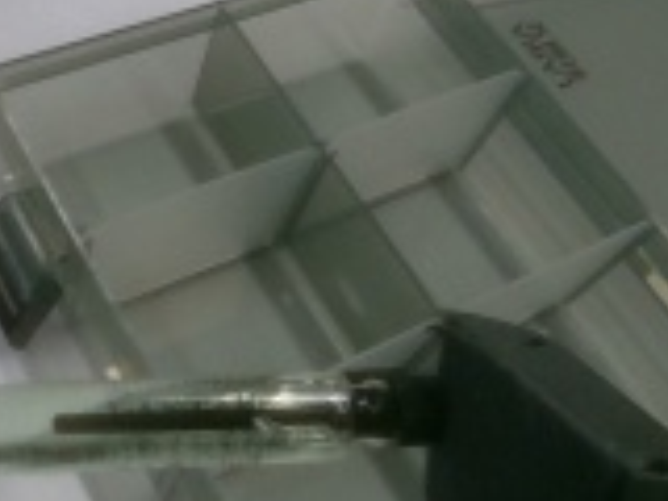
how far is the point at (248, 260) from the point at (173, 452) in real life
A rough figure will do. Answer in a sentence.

It comes to 153 mm.

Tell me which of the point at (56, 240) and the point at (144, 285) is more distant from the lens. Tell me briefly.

The point at (144, 285), by depth.

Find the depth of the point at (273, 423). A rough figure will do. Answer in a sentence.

The point at (273, 423) sits about 89 mm away.

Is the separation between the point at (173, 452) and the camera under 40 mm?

nope

